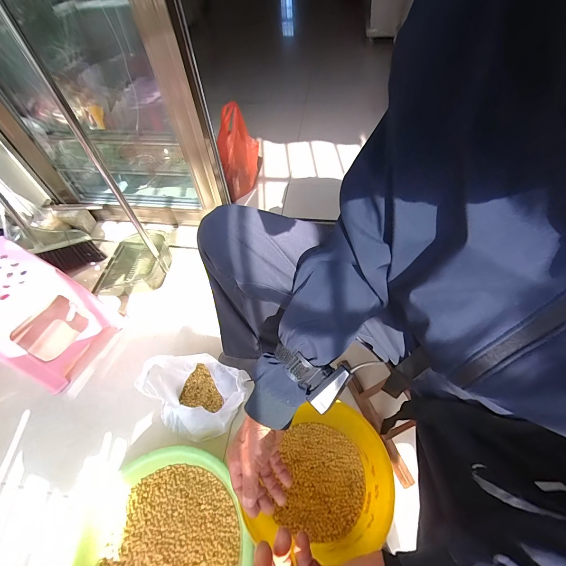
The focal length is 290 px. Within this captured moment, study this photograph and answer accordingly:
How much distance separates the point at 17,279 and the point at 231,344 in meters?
0.542

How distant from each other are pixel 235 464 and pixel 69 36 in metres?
2.023

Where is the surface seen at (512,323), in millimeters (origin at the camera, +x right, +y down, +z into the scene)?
(183, 32, 234)

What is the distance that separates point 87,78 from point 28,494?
6.048 feet

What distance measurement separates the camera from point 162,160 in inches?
38.42

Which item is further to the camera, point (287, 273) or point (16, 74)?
point (16, 74)

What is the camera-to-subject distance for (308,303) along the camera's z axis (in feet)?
1.236

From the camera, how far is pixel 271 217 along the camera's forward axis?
48.1cm

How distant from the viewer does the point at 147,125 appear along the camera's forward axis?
1205 millimetres

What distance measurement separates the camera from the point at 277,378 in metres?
0.398

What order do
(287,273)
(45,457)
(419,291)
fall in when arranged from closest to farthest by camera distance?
(419,291), (287,273), (45,457)

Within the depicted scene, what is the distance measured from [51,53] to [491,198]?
182.9 cm

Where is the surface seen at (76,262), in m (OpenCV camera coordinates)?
(-0.740, -0.072, 1.051)

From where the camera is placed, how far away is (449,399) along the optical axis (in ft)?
1.232

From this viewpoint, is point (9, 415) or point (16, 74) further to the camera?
point (16, 74)

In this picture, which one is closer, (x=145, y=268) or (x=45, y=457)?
(x=45, y=457)

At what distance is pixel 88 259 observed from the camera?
1.065 m

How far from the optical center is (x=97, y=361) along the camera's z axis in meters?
0.857

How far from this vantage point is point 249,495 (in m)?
0.398

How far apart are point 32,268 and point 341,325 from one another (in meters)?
0.780

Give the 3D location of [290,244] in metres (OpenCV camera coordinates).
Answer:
(0.012, -0.060, 0.457)

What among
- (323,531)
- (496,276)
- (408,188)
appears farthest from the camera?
(323,531)

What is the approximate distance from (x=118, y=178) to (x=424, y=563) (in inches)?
54.75
